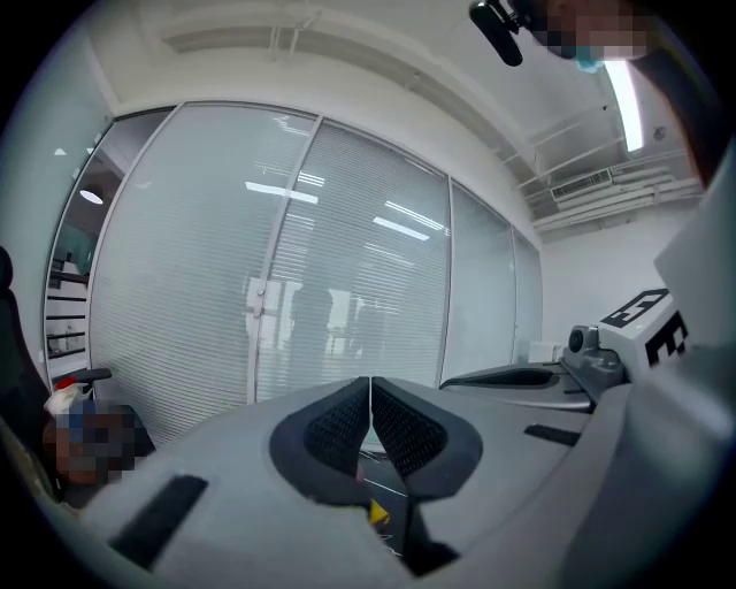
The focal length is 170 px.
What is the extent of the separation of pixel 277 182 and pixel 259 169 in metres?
0.129

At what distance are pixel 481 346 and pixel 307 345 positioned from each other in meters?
1.248

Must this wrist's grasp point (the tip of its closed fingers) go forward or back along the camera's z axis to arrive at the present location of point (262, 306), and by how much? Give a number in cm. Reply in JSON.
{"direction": "forward", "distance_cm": 56.3}

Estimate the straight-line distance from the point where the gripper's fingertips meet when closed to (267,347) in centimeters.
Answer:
74.5

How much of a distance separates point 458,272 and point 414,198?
0.578 meters

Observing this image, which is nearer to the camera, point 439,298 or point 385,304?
point 385,304

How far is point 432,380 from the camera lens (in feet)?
3.267

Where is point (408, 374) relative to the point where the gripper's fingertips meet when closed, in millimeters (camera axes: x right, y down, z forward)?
(217, 418, 819)

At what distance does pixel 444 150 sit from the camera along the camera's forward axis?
4.053 feet

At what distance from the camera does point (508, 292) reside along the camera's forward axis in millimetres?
1407

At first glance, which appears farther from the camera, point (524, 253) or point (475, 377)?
point (524, 253)

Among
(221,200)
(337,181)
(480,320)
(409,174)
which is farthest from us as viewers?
(480,320)

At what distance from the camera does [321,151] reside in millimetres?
818

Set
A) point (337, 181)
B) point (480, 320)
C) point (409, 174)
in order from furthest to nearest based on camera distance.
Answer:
point (480, 320)
point (409, 174)
point (337, 181)

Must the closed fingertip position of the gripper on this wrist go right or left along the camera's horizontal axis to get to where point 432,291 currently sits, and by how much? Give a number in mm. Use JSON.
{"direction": "right", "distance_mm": 381}

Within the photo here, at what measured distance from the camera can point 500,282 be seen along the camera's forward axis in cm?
135.5

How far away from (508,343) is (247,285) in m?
2.056

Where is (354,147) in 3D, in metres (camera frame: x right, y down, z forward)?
(-0.093, -0.908, 0.900)

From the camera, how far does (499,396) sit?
8.6 cm

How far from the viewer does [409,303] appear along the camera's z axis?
0.959 m

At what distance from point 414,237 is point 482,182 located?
1.267 metres

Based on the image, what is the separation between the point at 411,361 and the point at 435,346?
0.195 m

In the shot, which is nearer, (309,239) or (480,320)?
(309,239)

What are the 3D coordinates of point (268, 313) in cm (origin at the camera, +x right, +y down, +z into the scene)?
(-43.6, 9.1, 68.4)

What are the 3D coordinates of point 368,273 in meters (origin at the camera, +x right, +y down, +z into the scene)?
(-0.006, -0.098, 0.876)

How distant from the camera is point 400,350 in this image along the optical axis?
0.918m

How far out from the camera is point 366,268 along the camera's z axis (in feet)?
2.863
